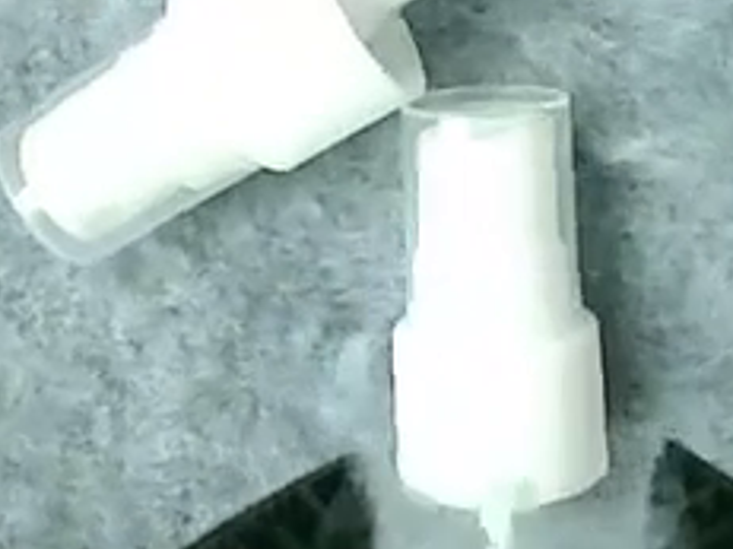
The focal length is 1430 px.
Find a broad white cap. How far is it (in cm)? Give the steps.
Location: (496, 337)
Edge pixels: (480, 91), (505, 503)
Span in the image = √((505 - 480)² + (503 - 91)²) = 413 px
Real span ≈ 4.2 cm
Distance from the camera = focal length × real span / span in the image = 1430 × 4.2 / 413 = 14.5 cm
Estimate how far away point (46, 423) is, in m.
0.177
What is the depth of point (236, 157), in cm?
14.2
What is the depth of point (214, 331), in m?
0.168
